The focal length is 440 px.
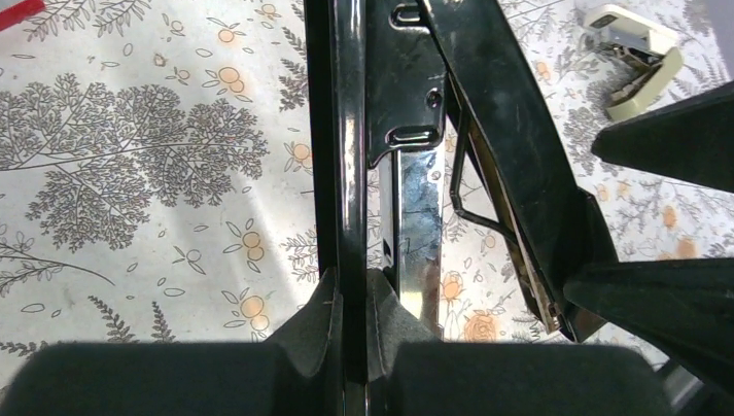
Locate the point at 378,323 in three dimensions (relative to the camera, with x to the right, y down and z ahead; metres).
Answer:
(0.002, 0.024, 0.093)

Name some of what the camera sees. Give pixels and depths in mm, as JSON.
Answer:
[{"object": "small beige stapler", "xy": [637, 52], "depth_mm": 411}, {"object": "worktop", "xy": [112, 252], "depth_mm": 217}]

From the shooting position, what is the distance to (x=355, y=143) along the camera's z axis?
0.326 ft

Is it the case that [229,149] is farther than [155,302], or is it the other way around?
[229,149]

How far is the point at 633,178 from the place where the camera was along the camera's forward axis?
1.317ft

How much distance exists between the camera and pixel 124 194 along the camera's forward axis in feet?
0.732

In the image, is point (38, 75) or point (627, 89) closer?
point (38, 75)

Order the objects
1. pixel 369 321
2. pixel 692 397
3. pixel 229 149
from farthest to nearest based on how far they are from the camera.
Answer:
pixel 692 397 > pixel 229 149 > pixel 369 321

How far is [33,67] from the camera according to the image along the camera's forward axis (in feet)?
0.703

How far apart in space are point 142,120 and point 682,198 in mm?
472

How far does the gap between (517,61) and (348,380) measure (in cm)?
8.6

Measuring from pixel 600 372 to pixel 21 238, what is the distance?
0.803 feet

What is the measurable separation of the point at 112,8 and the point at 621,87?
0.416m

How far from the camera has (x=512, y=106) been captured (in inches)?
4.39

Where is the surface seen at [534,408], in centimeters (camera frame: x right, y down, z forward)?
(1.2, 1.4, 3.1)

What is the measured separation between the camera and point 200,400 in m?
0.032

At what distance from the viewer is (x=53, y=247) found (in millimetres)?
206

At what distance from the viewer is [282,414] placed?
0.039 m
